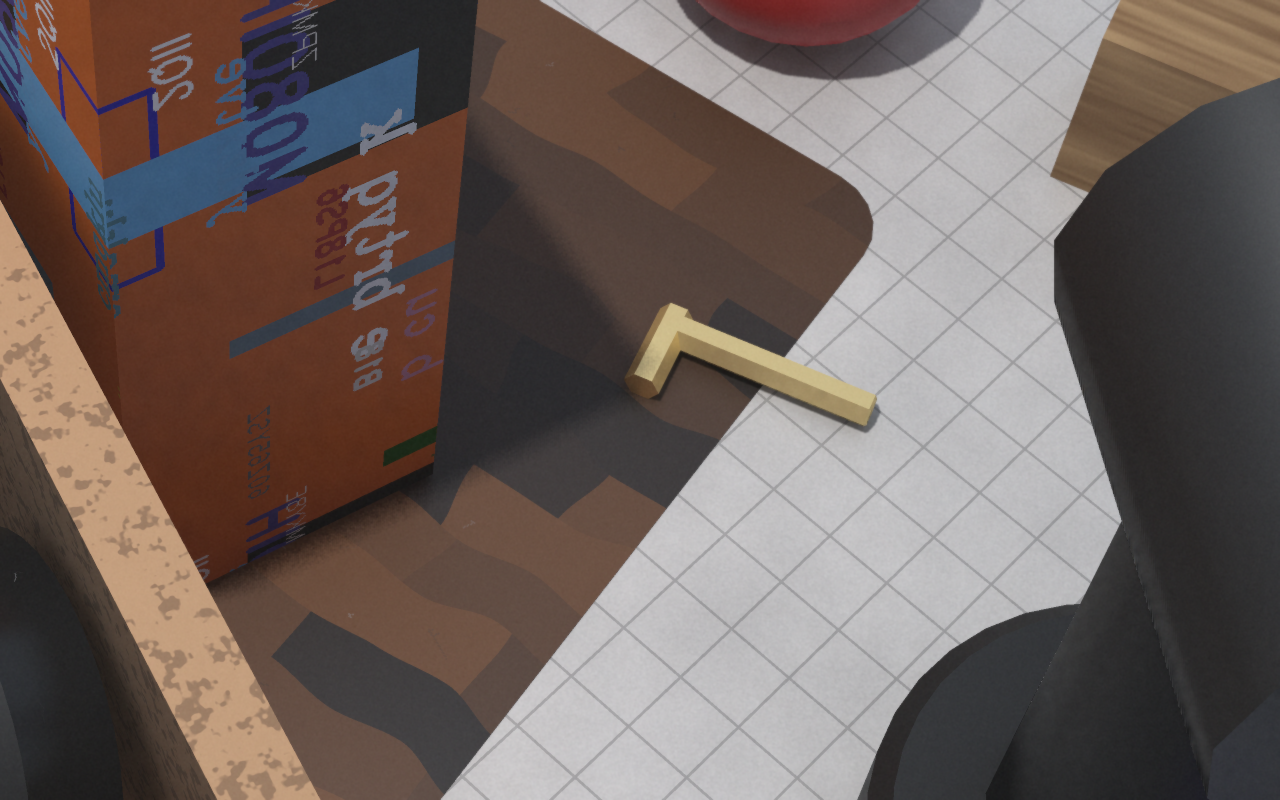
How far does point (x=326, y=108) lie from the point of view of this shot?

0.45 metres.

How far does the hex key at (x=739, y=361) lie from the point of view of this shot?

0.59 metres.

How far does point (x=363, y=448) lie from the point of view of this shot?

0.55 metres.

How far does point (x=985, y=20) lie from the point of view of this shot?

0.65 metres.

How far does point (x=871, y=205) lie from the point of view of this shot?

0.62 metres.

